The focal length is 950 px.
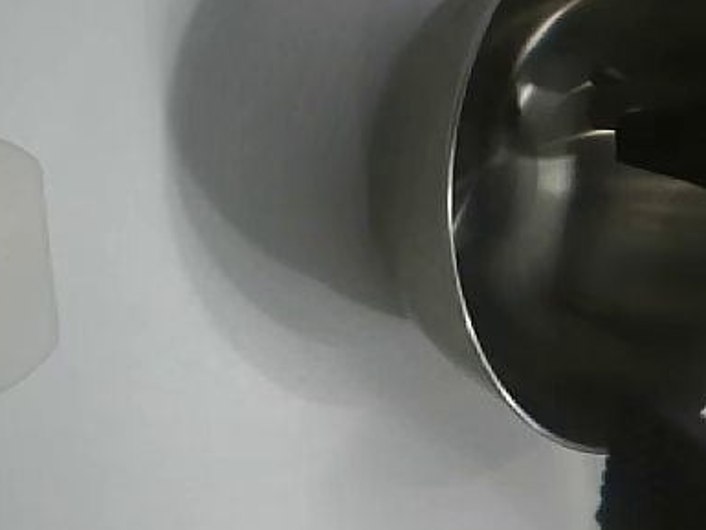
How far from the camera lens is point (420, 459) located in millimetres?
466

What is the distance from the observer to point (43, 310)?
278mm

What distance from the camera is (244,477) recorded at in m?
0.403

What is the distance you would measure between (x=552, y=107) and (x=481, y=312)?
0.329 feet

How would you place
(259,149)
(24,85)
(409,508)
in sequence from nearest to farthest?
1. (24,85)
2. (259,149)
3. (409,508)

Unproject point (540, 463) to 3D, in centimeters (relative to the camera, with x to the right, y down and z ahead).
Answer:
(10.0, 10.6, 52.1)

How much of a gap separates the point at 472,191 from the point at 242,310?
12.1 centimetres

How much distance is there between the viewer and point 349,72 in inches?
16.24

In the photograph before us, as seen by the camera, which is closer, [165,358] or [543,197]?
[165,358]

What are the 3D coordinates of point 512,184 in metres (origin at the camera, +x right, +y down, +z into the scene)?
(0.073, -0.037, 0.444)

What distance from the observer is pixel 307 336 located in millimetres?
415

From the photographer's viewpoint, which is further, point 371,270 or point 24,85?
point 371,270

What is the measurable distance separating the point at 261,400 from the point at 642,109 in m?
0.205

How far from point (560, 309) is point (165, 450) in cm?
18.6

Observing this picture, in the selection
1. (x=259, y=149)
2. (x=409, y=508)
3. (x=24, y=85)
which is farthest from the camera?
(x=409, y=508)

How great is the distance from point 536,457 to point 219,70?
0.276m

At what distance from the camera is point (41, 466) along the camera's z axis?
1.131 feet

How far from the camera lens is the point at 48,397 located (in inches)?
13.51

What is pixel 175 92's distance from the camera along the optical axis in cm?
36.2

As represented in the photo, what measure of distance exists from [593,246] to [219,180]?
176mm

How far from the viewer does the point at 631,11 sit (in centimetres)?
39.9

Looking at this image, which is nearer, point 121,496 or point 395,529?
point 121,496

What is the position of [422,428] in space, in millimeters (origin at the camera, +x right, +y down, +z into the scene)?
(33, 79, 464)
